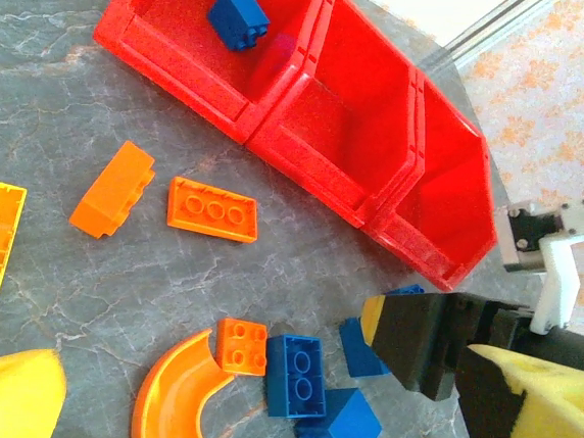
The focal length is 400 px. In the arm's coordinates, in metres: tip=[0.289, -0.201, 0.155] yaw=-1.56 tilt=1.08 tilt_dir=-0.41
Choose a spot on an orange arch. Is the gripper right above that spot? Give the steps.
Orange arch: pixel (171, 402)
Where the gripper would land: (82, 399)
Error right in the image ~ 0.041 m
Error up in the image ~ -0.001 m
Image right, in the arm's axes = (cos(yaw), sin(yaw)) = (cos(-1.56), sin(-1.56)) = (0.011, -1.000)
Image up, in the arm's axes = (-sin(yaw), cos(yaw)) = (1.000, 0.011)
Move = error right * image right + error up * image up = 0.041 * (0.011, -1.000) + (-0.001) * (1.000, 0.011) = (-0.001, -0.041) m
Target = tip + move = (0.289, -0.201) + (-0.001, -0.041) = (0.288, -0.242) m
Length of the move = sqrt((-0.001)**2 + (-0.041)**2) = 0.041 m
Lined up (within 0.02 m)? 0.041 >= 0.02, so no
